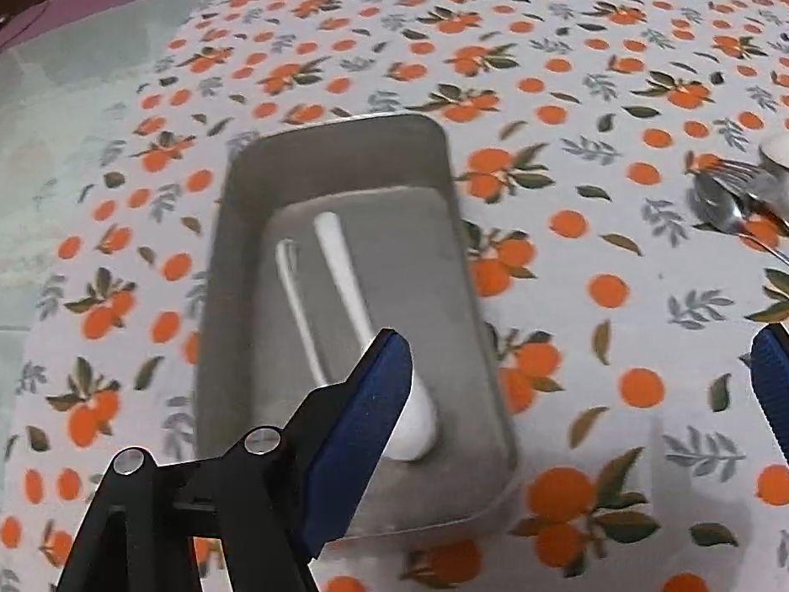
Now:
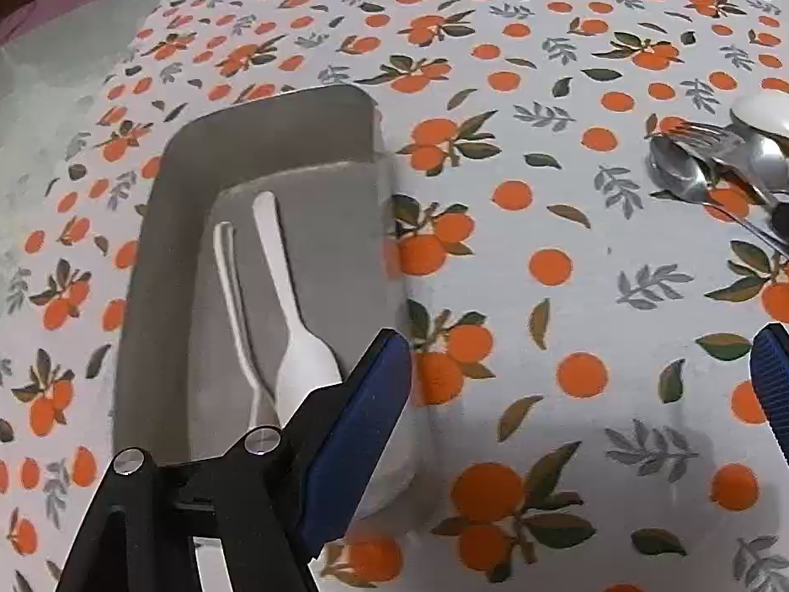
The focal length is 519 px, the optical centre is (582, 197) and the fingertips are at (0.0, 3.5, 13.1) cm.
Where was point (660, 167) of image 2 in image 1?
[700, 201]
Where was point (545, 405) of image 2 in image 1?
[610, 415]
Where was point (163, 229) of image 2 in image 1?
[233, 245]
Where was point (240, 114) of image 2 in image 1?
[308, 136]
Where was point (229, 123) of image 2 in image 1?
[296, 143]
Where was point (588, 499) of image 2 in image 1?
[651, 498]
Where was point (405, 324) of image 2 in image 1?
[477, 342]
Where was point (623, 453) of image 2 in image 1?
[681, 456]
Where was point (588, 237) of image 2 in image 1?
[640, 264]
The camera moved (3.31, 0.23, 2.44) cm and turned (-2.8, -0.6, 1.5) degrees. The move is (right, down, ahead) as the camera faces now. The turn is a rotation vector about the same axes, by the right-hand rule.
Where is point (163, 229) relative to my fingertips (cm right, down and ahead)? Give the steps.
In image 1: (233, 245)
Lens distortion: too large to triangulate
Depth: about 19.1 cm
Right of the camera: about -20.4 cm
Down from the camera: about 1.6 cm
From the fingertips = (right, down, depth) - fingertips = (-20.4, 1.6, 19.1) - (0.0, 3.5, 13.1) = (-20.4, -1.9, 6.0) cm
Between the fingers? no
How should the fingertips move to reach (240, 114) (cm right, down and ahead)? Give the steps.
In image 1: (308, 136)
Lens distortion: too large to triangulate
Depth: about 23.2 cm
Right of the camera: about -18.4 cm
Down from the camera: about -4.5 cm
From the fingertips = (right, down, depth) - fingertips = (-18.4, -4.5, 23.2) - (0.0, 3.5, 13.1) = (-18.4, -8.0, 10.1) cm
Between the fingers? no
